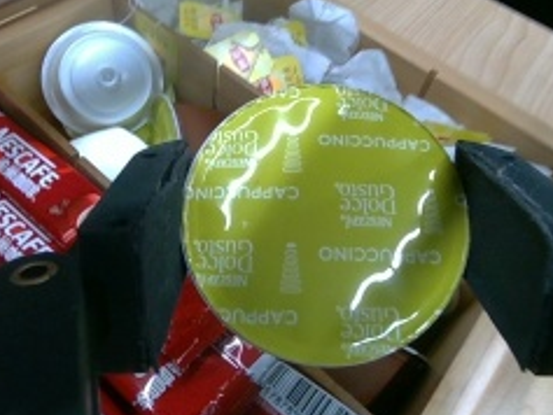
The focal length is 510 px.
Input: Estimate the camera's range to the yellow-green foil lid. Use inches.
Output: 3.2 in
Input: Would you say the yellow-green foil lid is wider than 3 in? Return a boolean.
Output: False
